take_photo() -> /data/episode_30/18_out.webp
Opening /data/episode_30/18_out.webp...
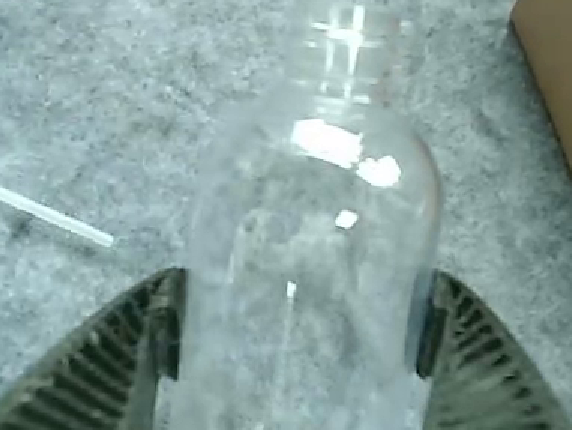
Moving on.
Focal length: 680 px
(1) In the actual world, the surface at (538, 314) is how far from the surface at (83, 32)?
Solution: 14.2 cm
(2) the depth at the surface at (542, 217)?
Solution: 18.3 cm
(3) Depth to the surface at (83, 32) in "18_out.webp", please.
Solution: 18.6 cm
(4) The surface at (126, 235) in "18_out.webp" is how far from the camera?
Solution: 16.9 cm
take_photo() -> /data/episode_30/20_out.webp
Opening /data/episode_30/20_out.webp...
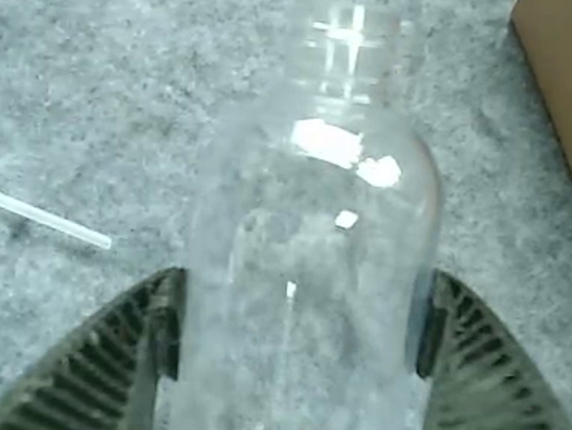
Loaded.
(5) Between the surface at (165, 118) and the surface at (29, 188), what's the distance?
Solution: 3.9 cm
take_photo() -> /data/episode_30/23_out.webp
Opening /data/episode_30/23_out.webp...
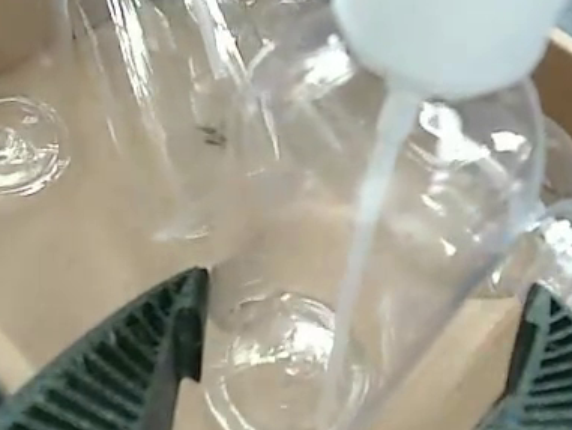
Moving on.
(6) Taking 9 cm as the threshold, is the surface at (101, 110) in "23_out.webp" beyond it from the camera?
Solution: yes
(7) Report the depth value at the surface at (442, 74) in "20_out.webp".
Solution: 19.4 cm
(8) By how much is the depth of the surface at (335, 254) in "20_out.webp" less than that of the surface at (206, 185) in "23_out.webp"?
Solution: 4.9 cm
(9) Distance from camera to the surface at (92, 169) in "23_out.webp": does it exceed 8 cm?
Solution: yes
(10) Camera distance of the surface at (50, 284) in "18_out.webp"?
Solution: 16.2 cm
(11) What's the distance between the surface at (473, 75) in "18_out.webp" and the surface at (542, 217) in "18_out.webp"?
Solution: 4.5 cm
